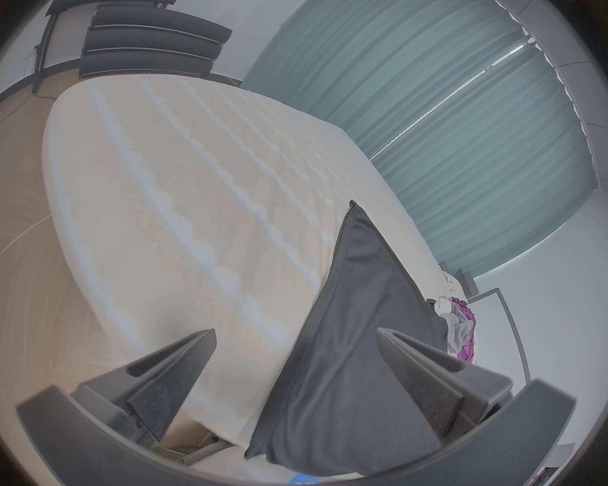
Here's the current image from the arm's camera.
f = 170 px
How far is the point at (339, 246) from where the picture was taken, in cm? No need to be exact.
The point at (339, 246) sits about 26 cm away.
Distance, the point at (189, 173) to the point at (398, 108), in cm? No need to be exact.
Somewhere around 172 cm.
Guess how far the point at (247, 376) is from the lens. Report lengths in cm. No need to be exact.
10 cm from the camera.
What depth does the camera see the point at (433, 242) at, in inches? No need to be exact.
Roughly 61 in from the viewpoint.
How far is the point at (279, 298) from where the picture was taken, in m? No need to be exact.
0.15 m, roughly.
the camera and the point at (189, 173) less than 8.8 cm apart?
No.
